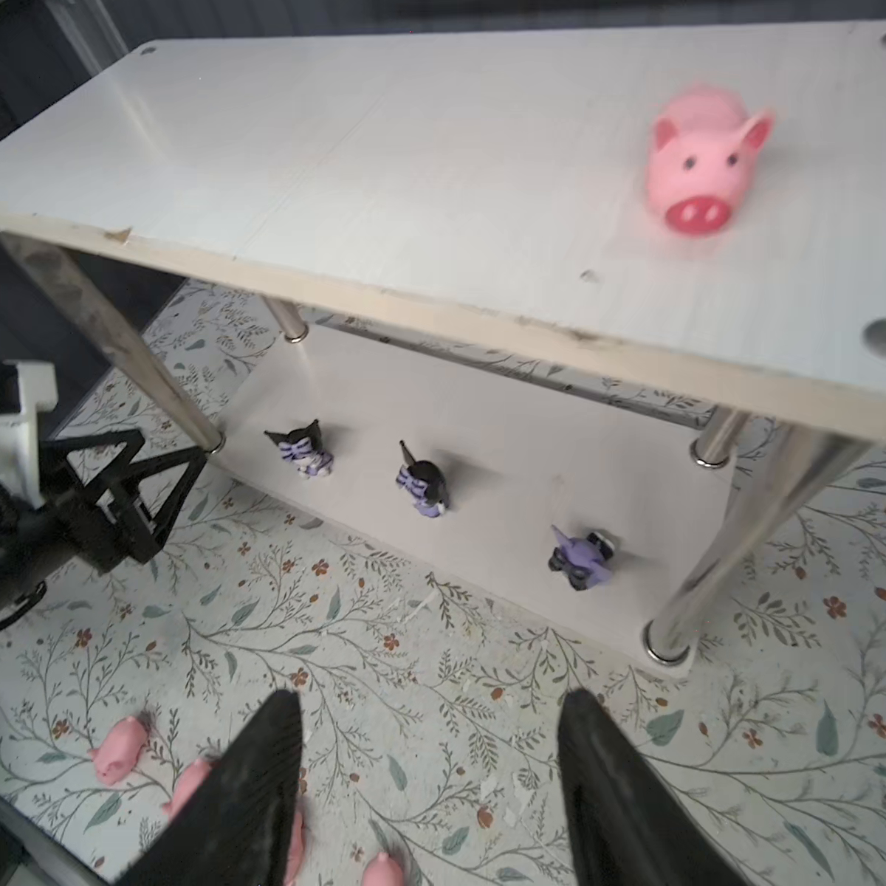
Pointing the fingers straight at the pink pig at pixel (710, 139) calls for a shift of 83 millimeters right and 93 millimeters up.
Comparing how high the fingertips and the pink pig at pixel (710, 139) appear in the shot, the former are lower.
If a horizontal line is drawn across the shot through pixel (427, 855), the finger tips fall above it.
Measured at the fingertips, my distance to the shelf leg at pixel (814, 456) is 134 millimeters.
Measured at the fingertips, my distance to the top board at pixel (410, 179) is 190 millimeters.
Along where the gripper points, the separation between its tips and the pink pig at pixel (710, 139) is 101 millimeters.
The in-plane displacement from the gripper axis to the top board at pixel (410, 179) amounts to 6 millimeters left and 82 millimeters up.
